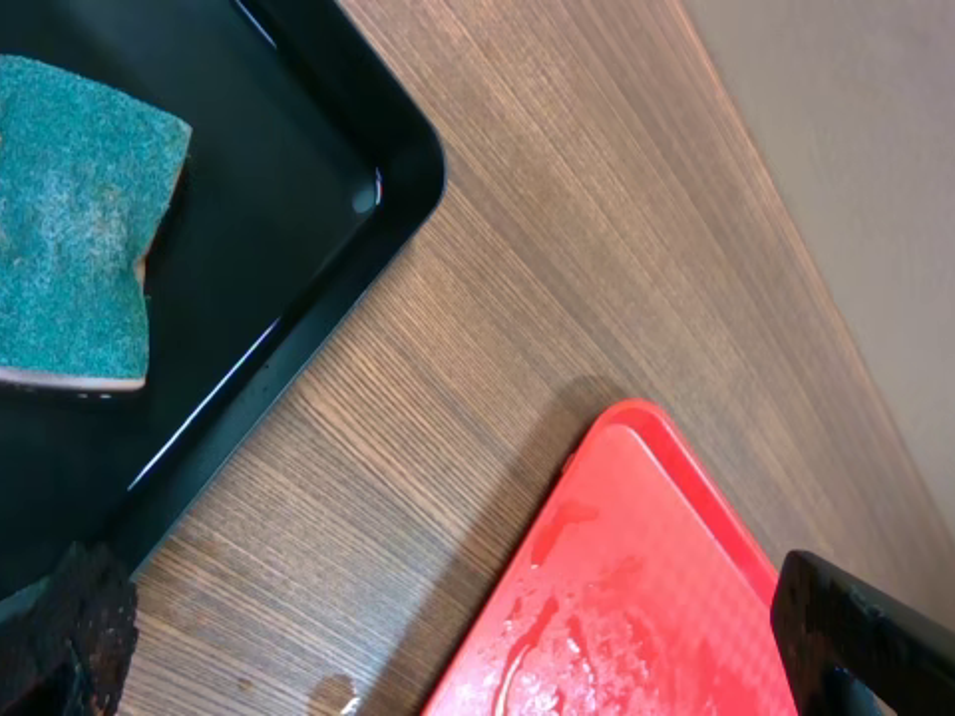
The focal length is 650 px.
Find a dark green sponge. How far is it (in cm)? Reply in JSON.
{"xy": [42, 321], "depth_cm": 18.6}
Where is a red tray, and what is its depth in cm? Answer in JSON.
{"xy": [621, 627], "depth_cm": 37.4}
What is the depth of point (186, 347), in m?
0.24
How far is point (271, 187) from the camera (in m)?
0.26
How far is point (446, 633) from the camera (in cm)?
30.3
